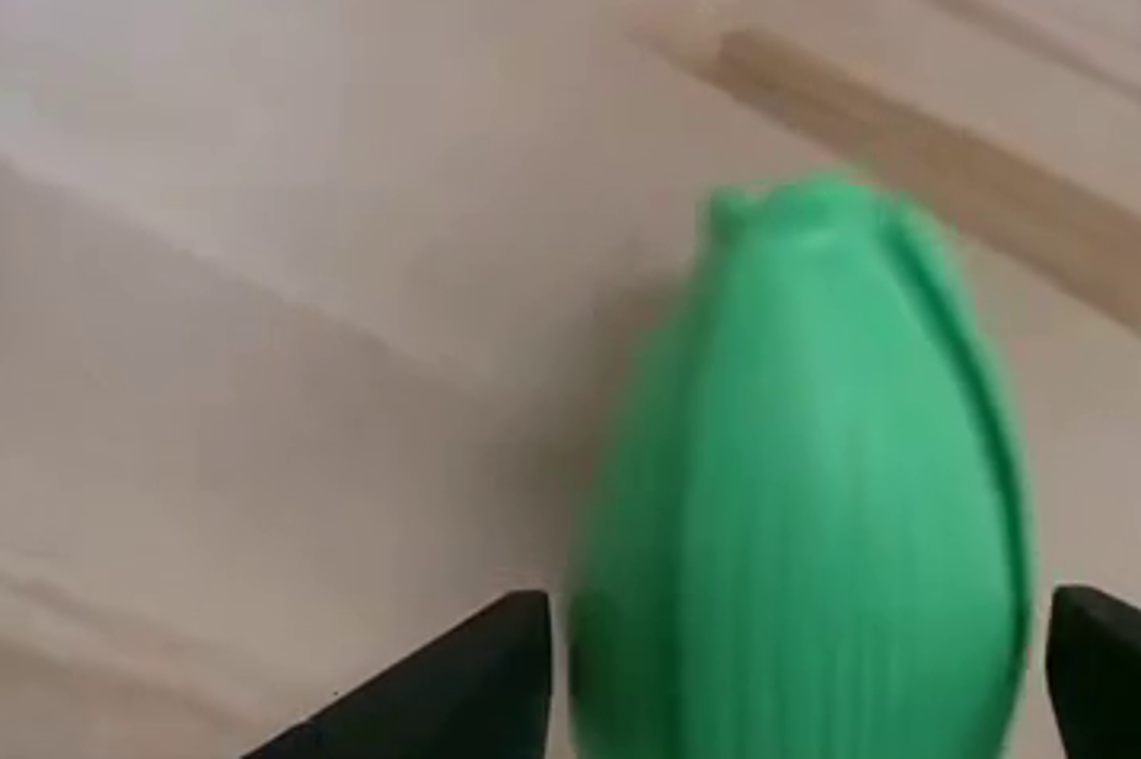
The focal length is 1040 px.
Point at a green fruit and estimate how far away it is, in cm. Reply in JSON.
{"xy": [798, 582], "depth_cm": 9.2}
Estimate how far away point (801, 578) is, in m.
0.092
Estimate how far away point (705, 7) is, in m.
0.111
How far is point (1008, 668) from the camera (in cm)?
10.1
